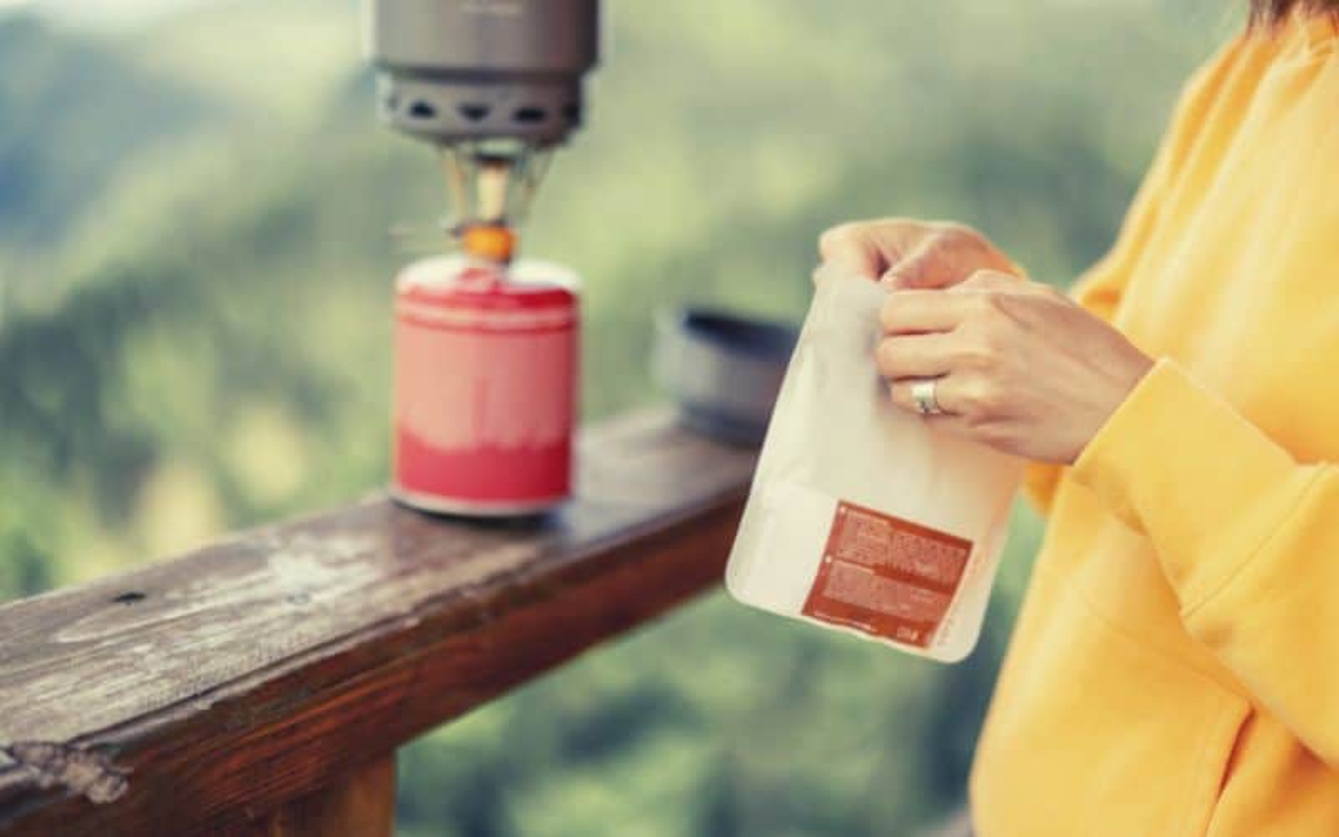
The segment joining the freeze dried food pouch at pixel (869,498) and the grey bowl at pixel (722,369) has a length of 1.5ft.
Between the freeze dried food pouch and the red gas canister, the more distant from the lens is the red gas canister.
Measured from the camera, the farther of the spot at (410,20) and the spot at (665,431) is the spot at (665,431).
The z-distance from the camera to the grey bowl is 5.3ft.
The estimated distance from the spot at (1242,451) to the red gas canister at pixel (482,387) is 1.5ft.
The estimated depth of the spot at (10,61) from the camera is 6.7ft.
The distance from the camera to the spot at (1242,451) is 3.5ft.
